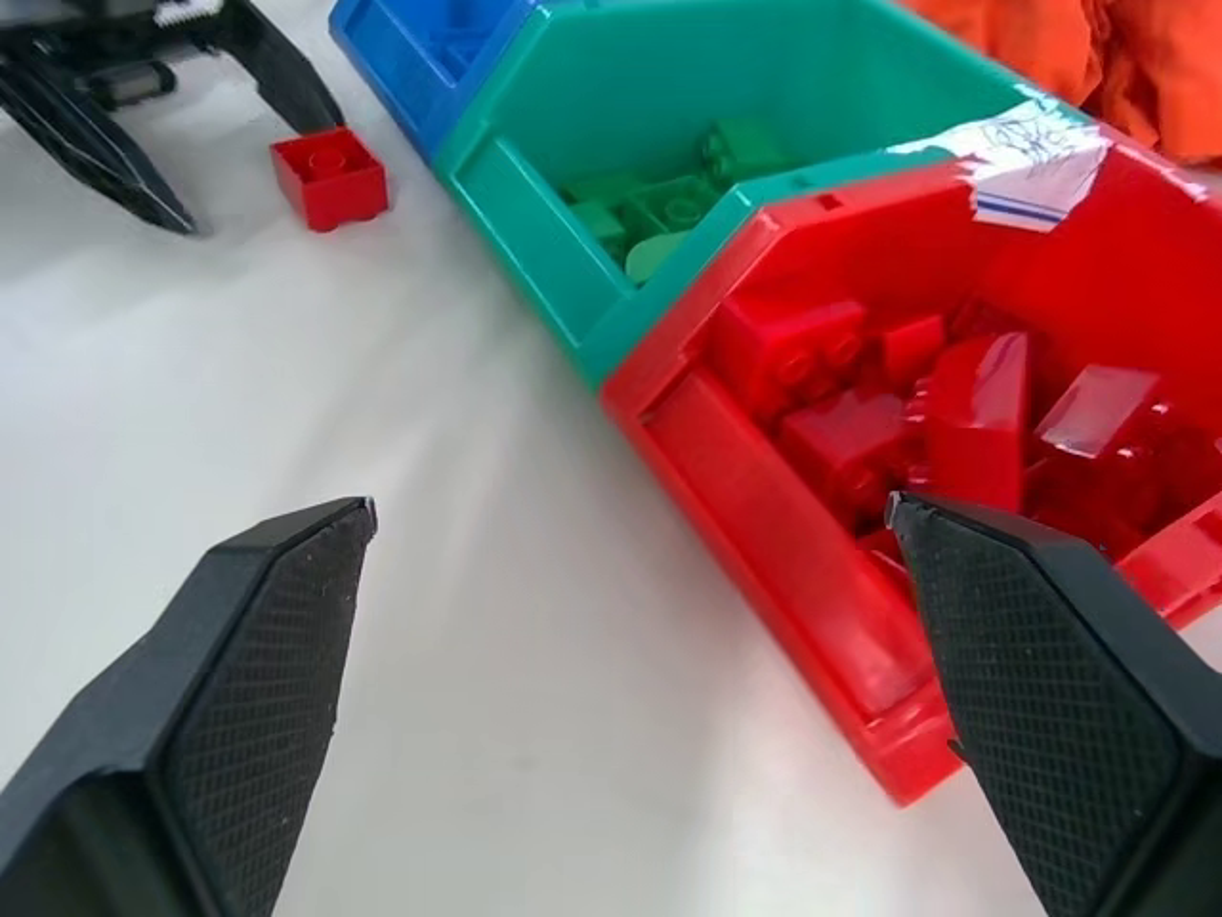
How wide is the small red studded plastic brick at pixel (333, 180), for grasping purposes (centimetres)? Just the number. 3.8
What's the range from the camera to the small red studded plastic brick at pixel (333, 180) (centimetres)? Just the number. 27.6
